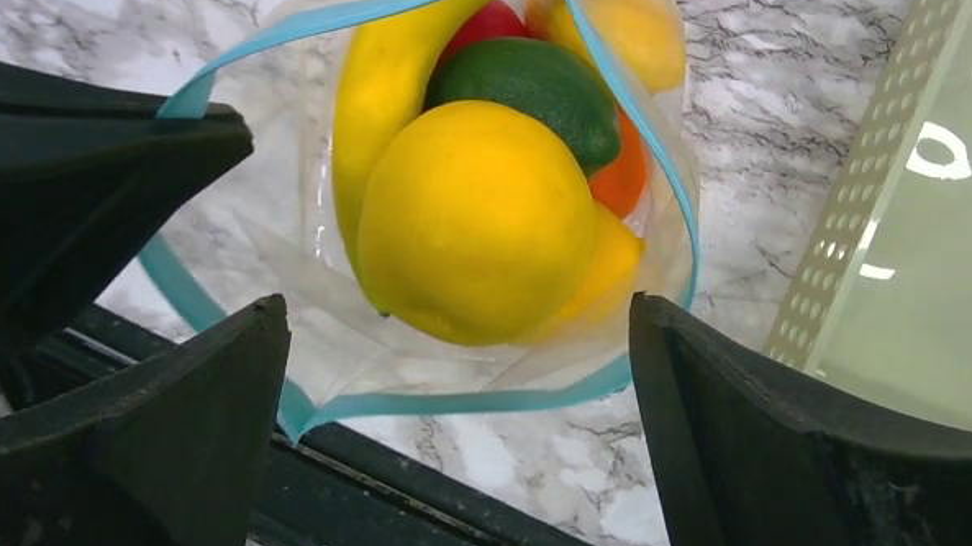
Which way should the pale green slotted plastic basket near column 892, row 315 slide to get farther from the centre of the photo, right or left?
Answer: Right
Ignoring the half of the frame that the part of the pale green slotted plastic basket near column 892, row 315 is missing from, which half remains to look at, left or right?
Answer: Right
